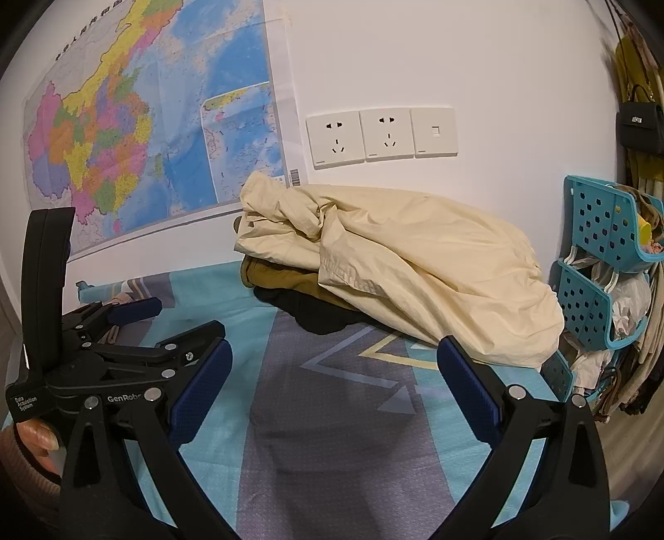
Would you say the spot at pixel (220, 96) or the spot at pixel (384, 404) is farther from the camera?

spot at pixel (220, 96)

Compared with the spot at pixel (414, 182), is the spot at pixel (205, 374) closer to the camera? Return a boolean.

true

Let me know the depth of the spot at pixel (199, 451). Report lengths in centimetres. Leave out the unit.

15.4

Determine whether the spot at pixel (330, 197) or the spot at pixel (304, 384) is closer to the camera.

spot at pixel (304, 384)

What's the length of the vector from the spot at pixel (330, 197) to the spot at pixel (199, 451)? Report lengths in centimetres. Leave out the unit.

34.6

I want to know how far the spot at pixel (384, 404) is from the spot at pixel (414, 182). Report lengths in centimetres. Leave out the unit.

34.7

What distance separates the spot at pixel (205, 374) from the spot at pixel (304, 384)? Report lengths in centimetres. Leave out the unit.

15.8

